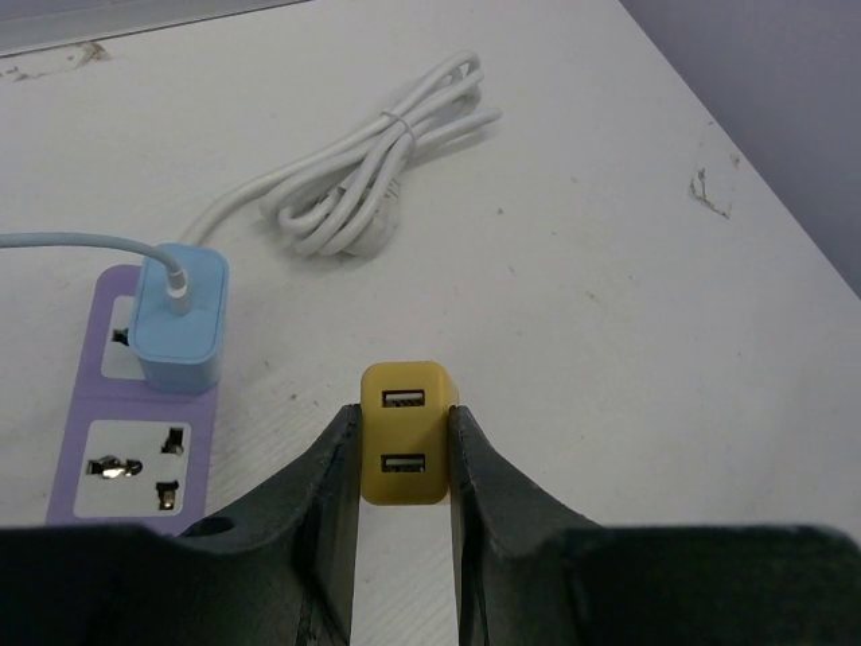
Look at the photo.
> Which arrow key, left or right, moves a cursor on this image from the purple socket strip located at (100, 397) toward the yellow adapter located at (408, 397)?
right
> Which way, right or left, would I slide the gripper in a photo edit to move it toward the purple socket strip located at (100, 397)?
left
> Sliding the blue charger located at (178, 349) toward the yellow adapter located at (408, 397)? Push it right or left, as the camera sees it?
right
